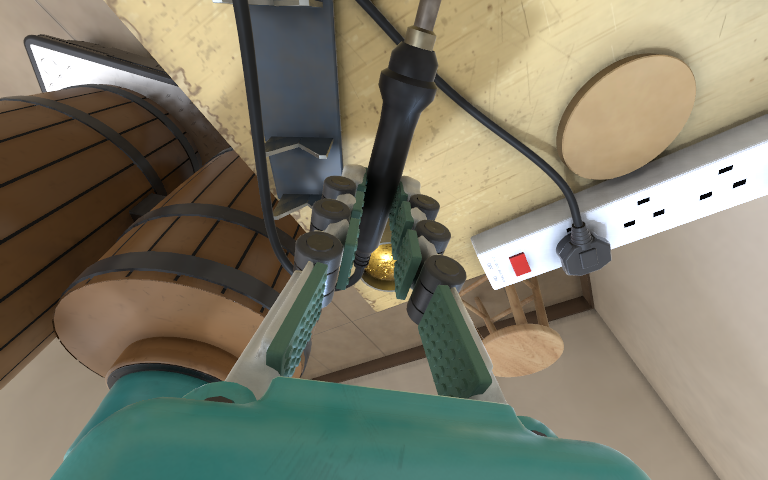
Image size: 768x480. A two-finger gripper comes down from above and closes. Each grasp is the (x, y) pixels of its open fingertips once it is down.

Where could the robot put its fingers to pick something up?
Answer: [[535, 204], [605, 211]]

